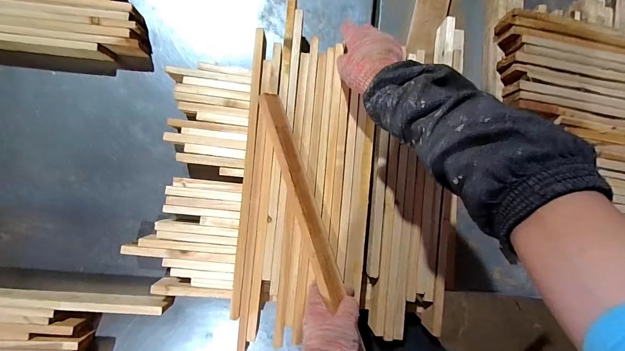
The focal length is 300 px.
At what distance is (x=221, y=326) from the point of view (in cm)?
57.0

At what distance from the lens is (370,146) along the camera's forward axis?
20.14 inches

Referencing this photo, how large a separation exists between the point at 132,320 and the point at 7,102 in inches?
19.55

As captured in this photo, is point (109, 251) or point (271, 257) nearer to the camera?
point (271, 257)

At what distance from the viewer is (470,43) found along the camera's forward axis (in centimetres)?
64.8

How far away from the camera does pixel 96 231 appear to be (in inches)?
22.29

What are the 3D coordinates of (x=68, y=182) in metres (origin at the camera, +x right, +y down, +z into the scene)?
(-0.474, 0.014, 0.577)

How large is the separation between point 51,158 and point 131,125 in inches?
6.35

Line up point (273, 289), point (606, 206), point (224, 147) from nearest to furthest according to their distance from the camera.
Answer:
point (606, 206) < point (273, 289) < point (224, 147)

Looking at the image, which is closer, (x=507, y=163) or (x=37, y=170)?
(x=507, y=163)

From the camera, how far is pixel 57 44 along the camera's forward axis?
0.554 m

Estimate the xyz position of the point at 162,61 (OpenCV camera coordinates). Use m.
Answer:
(-0.304, -0.230, 0.600)

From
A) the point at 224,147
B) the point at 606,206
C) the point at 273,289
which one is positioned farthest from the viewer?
the point at 224,147

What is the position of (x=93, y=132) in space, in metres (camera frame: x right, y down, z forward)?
(-0.435, -0.085, 0.588)

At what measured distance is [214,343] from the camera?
22.53 inches

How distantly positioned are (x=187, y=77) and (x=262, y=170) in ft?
0.796

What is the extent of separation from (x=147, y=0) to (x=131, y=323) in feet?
2.115

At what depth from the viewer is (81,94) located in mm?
588

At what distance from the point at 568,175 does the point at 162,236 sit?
569 mm

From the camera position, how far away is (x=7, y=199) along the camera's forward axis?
0.564 m

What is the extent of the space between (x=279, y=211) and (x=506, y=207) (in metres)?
0.335

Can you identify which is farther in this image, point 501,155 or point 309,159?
point 309,159

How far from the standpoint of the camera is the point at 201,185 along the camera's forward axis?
550mm
